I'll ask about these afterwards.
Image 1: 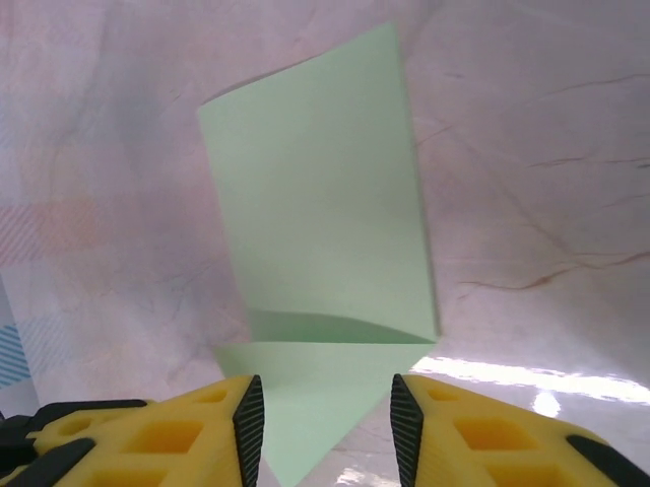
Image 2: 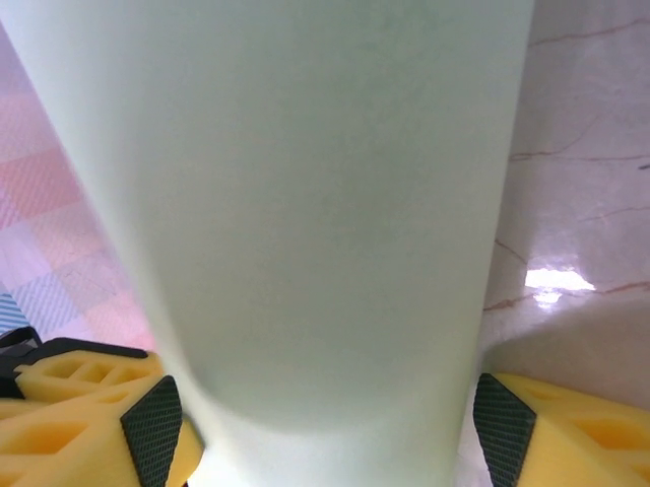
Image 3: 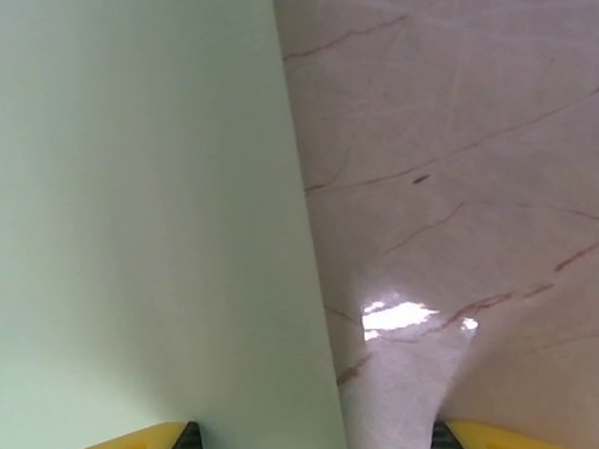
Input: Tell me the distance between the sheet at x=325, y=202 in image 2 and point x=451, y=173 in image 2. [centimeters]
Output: 2.4
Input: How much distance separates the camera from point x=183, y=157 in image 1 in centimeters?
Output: 20.2
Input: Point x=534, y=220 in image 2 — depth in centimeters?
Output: 7.1
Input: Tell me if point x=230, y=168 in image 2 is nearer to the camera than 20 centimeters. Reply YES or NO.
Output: YES
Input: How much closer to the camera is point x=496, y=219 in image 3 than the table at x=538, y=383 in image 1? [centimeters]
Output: 4.2
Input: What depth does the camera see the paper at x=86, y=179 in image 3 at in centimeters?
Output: 8.7
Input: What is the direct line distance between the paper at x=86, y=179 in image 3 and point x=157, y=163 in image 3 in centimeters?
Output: 1.3
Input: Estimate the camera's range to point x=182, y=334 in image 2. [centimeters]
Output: 9.7
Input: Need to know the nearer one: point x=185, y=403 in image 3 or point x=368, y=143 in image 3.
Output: point x=368, y=143 in image 3
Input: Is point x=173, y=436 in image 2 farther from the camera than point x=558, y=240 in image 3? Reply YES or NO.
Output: YES
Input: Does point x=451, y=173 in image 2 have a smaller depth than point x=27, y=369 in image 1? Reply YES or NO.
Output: YES
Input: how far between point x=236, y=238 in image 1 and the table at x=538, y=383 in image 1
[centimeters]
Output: 13.4
